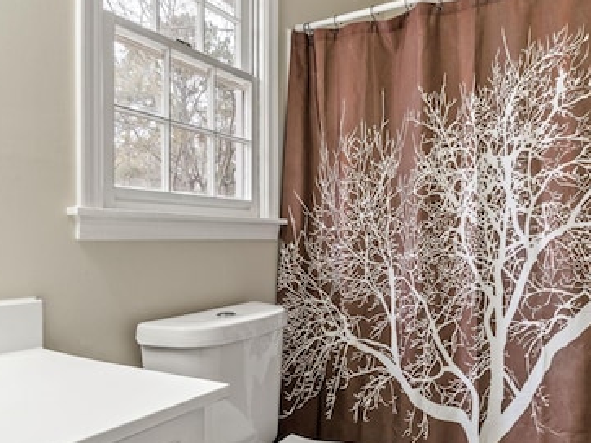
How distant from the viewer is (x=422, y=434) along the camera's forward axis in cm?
157

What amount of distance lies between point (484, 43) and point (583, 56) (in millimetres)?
315

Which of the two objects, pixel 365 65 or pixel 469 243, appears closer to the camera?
pixel 469 243

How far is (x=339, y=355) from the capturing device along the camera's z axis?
68.8 inches

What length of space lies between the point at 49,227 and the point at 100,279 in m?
0.17

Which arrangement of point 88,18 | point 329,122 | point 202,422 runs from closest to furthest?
point 202,422, point 88,18, point 329,122

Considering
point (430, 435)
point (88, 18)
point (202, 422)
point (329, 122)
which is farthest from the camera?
point (329, 122)

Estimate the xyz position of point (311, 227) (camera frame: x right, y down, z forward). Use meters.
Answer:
(0.07, 0.03, 1.81)

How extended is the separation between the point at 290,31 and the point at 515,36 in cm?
84

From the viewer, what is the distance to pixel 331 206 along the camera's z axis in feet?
5.82

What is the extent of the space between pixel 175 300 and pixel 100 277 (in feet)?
0.76

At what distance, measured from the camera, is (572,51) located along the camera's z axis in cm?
135

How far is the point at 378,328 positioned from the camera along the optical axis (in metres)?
1.67

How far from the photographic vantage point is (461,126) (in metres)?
1.53

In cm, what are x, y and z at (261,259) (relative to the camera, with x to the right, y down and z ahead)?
(-11, 14, 175)

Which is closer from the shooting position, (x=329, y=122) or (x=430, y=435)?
(x=430, y=435)

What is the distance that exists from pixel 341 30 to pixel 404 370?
1.28 metres

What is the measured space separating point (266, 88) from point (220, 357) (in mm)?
995

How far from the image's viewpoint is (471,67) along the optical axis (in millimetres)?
1521

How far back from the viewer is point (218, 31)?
1721 millimetres

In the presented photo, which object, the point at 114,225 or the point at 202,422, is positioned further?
the point at 114,225

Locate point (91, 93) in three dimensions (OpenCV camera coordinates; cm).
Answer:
(-48, -31, 127)

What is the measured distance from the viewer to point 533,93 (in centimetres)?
141
